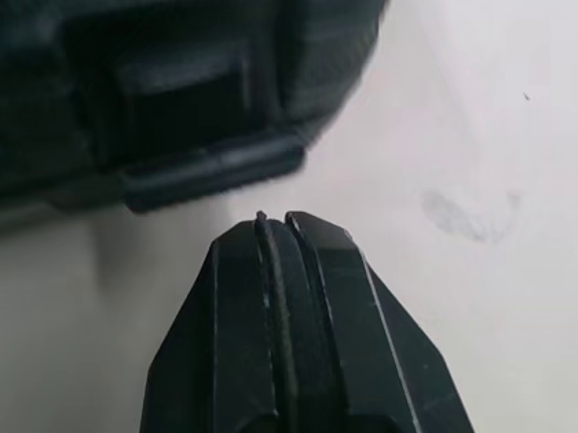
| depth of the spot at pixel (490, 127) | 6 inches |
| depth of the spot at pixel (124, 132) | 3 inches |
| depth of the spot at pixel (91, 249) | 4 inches |
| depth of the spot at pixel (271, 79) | 3 inches |
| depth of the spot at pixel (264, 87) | 3 inches |
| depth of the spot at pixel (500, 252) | 5 inches |
